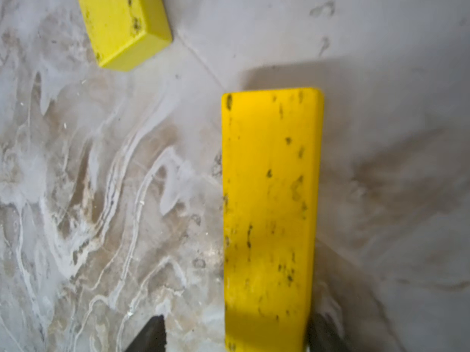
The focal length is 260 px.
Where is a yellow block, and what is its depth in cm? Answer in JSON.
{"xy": [271, 121], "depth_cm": 7.5}
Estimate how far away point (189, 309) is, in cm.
12.4
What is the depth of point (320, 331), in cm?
8.4
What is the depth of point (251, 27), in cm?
8.6
